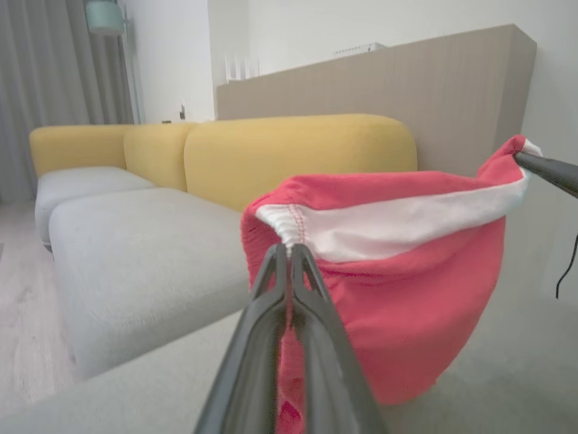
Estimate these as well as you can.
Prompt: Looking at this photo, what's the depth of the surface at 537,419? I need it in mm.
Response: Roughly 263 mm.

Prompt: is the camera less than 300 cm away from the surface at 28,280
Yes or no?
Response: Yes

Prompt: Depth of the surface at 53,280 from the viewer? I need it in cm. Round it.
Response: Roughly 124 cm from the viewpoint.

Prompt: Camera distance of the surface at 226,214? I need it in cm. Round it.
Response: The camera is 102 cm from the surface at 226,214.

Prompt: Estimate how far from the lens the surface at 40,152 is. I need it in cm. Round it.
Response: It's about 210 cm away.

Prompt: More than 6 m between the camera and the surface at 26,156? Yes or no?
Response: No

